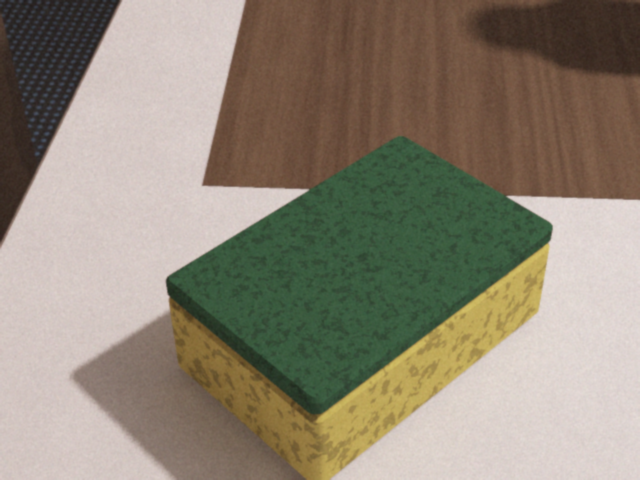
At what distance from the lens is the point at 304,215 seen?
29.5 centimetres

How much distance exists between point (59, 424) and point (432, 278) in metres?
0.105

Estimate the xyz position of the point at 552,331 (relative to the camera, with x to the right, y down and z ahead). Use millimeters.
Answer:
(66, 26, 309)

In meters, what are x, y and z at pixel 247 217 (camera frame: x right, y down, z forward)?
(-0.023, -0.007, 0.347)

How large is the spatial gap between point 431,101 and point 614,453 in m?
0.160

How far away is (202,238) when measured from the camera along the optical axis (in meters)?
0.340

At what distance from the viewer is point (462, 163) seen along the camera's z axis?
0.366 metres

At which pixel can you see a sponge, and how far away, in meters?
(357, 302), 0.270 meters

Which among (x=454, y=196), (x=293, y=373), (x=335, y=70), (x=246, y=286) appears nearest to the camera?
(x=293, y=373)

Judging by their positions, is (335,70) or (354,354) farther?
(335,70)

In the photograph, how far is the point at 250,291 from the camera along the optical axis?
274mm

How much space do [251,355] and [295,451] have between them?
2.8 centimetres

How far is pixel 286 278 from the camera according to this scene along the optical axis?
0.277 meters

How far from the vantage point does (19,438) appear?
0.284 metres

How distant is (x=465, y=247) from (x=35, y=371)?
0.123m

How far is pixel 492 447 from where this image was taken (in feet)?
0.916

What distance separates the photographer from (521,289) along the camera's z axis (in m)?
0.295

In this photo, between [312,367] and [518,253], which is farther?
[518,253]
